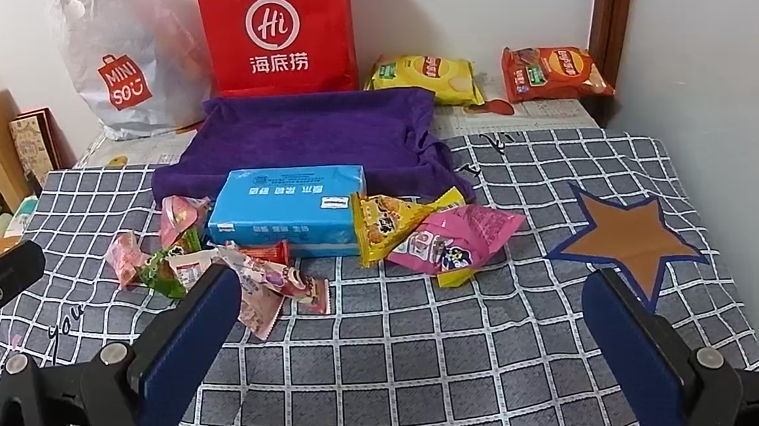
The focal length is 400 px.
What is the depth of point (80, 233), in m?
0.40
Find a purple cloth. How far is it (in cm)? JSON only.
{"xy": [376, 129], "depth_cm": 58.1}
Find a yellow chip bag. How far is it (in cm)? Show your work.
Location: (449, 79)
Endpoints: (372, 73), (475, 84)
Span in pixels = √((475 − 372)² + (84 − 73)²) = 104 px
True span ≈ 16.8 cm
Distance = focal length × true span ÷ span in pixels = 400 × 16.8 ÷ 104 = 64.6 cm
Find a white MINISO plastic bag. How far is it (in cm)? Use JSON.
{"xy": [140, 70], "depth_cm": 52.4}
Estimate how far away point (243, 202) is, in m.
0.38
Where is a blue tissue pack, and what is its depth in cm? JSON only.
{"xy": [300, 206], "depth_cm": 37.7}
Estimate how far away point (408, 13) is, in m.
0.68
